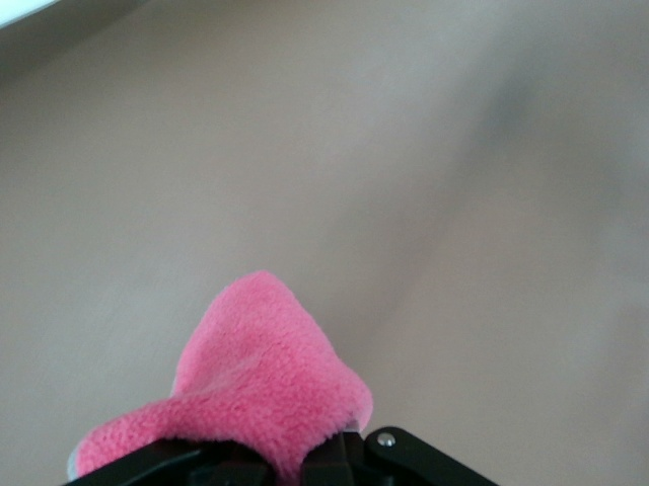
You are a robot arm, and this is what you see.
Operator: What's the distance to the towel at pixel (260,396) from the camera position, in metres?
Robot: Maybe 0.114 metres.
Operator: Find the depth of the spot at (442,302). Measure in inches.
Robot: I'd estimate 19.3 inches.
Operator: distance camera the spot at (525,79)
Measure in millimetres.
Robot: About 665 millimetres from the camera.
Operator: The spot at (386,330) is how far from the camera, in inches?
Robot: Its depth is about 18.0 inches.
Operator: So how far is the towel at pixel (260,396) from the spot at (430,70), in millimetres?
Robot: About 599 millimetres.
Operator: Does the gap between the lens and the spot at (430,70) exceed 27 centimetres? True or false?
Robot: True.
